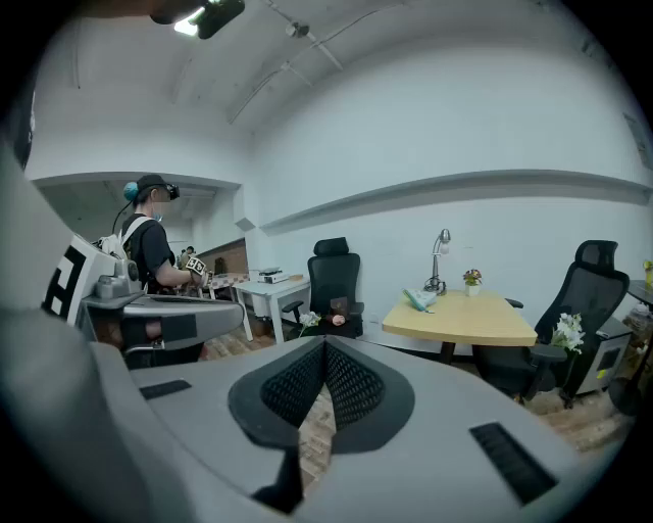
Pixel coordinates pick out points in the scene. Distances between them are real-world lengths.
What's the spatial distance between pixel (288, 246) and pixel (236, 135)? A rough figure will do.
About 206 cm.
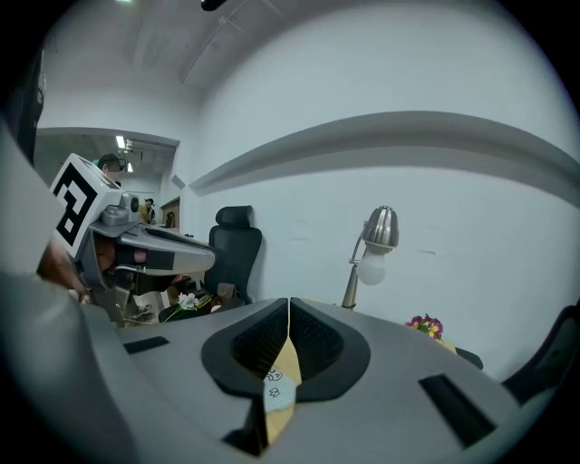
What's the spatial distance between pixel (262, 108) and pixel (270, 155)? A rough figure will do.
About 33 cm.
